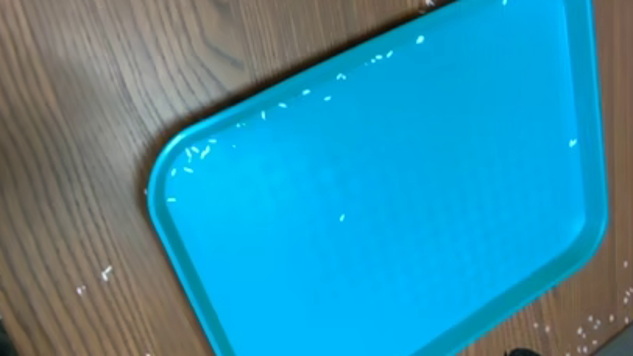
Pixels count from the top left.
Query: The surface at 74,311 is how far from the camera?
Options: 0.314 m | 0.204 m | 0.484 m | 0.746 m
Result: 0.314 m
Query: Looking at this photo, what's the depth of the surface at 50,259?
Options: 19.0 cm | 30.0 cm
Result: 30.0 cm
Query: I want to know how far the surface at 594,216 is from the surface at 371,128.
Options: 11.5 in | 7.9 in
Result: 11.5 in
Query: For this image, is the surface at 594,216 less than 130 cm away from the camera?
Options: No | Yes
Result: Yes
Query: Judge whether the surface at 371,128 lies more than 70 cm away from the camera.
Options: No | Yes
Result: No
